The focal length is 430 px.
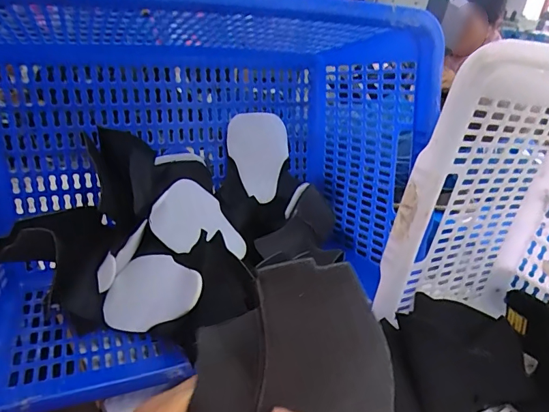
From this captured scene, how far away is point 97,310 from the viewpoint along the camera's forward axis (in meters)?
0.537

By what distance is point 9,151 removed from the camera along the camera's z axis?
1.881 feet

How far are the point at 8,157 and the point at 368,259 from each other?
20.96 inches

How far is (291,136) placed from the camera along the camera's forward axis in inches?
28.71

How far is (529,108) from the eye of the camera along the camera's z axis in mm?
506

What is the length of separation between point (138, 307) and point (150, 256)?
0.243 ft

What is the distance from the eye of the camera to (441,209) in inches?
19.96

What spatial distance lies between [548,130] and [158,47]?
1.728ft

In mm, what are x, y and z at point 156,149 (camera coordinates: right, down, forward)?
(-170, -82, 625)

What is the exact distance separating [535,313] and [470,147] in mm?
263

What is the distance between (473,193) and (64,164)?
21.44 inches

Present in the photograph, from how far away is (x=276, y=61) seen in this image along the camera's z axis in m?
0.707

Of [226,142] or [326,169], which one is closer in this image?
[226,142]

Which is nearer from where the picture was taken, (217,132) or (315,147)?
(217,132)

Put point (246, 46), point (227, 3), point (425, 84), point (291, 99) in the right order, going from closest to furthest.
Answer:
point (227, 3) → point (425, 84) → point (246, 46) → point (291, 99)

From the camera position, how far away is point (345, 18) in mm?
493

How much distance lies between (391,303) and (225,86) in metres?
0.395

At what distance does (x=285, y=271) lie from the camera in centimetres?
25.8

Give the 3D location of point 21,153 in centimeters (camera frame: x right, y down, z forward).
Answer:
(-33.9, -7.1, 58.1)

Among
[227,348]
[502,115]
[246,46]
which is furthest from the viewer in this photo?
[246,46]

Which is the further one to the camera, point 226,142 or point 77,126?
point 226,142

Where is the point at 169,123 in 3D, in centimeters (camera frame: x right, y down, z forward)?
(-15.2, -11.9, 62.8)

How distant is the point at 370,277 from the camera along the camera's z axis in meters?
0.685
